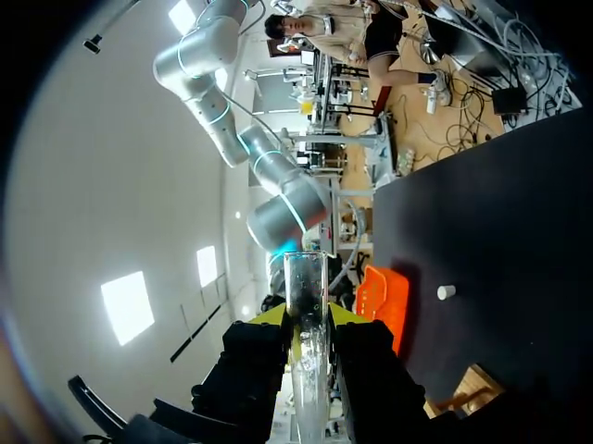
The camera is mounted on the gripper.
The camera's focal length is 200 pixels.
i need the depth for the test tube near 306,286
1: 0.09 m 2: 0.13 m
2: 0.13 m
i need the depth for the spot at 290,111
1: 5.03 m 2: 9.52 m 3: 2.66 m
1: 5.03 m
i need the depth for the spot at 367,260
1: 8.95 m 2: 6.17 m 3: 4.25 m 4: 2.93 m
4: 2.93 m
